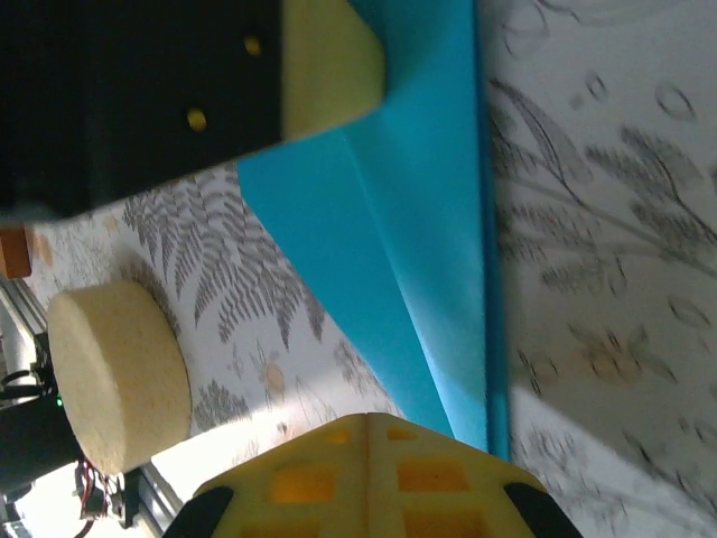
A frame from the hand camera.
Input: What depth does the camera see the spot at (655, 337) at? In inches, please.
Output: ~3.3 inches
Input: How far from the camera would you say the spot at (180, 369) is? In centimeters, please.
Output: ~22.0 centimeters
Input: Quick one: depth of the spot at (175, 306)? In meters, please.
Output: ~0.217 meters
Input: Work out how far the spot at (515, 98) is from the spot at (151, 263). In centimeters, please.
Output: ~19.7 centimeters
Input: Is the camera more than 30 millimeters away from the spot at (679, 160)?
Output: yes
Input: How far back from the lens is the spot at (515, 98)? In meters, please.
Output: ~0.091 meters
